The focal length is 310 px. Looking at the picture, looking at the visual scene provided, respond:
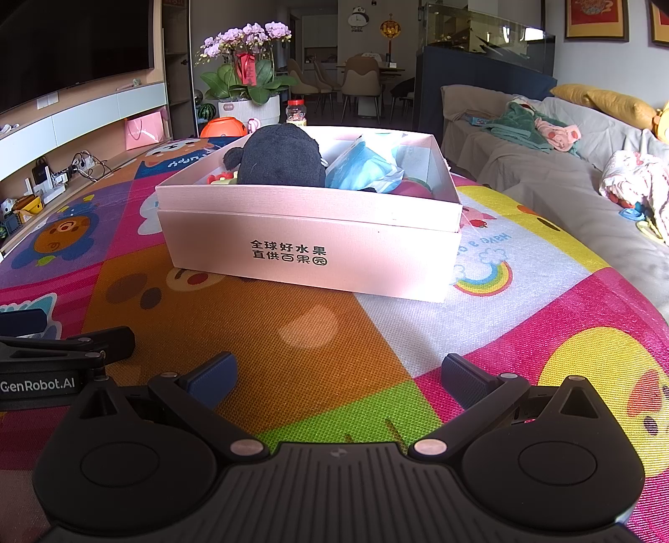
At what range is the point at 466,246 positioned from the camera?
238 millimetres

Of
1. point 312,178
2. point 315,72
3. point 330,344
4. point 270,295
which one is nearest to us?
point 330,344

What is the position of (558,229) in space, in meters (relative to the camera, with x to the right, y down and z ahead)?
(0.236, -0.056, 0.272)

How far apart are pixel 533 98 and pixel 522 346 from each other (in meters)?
2.152

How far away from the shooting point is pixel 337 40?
4140 mm

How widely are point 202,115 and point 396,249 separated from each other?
3010 millimetres

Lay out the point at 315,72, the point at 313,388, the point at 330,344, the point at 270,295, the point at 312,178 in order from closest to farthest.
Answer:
the point at 313,388 < the point at 330,344 < the point at 270,295 < the point at 312,178 < the point at 315,72

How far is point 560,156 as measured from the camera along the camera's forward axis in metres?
0.935

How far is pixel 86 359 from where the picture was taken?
10.1 cm

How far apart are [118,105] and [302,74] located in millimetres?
2751

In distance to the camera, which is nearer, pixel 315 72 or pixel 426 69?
pixel 426 69

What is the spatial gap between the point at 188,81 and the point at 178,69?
0.172 meters

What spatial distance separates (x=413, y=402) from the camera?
0.444 ft

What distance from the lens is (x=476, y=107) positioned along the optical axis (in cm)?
146.0

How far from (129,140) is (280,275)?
2.492m

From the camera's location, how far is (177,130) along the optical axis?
219.8 cm

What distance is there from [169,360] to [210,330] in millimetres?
30

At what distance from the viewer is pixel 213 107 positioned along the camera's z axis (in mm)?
2448

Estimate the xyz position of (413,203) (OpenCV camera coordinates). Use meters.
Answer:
(0.038, -0.040, 0.153)

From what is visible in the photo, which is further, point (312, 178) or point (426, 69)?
point (426, 69)

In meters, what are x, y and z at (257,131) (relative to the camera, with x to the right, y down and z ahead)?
(-0.067, -0.124, 0.231)

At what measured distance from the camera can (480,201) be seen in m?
0.312

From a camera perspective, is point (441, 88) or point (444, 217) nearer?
point (444, 217)
